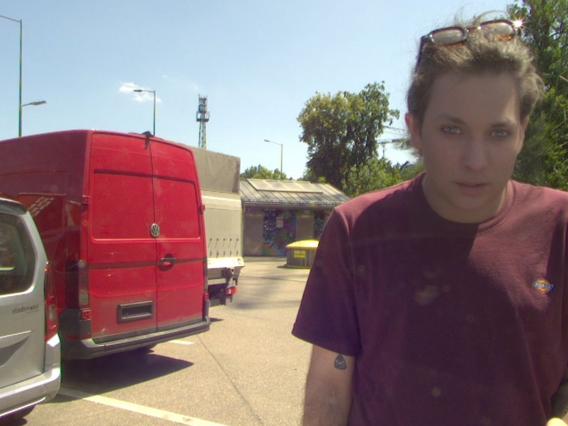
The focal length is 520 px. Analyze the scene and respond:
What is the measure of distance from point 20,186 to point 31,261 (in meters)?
1.94

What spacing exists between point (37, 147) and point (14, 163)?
0.44 meters

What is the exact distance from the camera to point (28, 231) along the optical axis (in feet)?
12.1

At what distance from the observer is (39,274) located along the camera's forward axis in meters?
3.69

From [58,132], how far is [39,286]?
1.95m

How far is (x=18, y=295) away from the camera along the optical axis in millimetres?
3467

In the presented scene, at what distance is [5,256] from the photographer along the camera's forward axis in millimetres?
3485

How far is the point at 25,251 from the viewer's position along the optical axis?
3715mm

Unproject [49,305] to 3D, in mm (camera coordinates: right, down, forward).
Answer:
(-1821, 652, 3624)

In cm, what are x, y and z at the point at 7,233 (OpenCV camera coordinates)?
(-214, 14, 362)

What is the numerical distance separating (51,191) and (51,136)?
57 centimetres

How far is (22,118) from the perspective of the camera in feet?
85.3

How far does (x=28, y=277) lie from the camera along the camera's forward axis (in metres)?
3.64

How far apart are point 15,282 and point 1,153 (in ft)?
8.61

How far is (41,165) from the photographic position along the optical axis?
5.06 m

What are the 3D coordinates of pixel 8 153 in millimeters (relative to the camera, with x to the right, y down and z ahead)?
(-3172, -630, 5423)

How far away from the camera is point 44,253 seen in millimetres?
3823

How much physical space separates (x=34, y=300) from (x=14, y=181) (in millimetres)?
2237
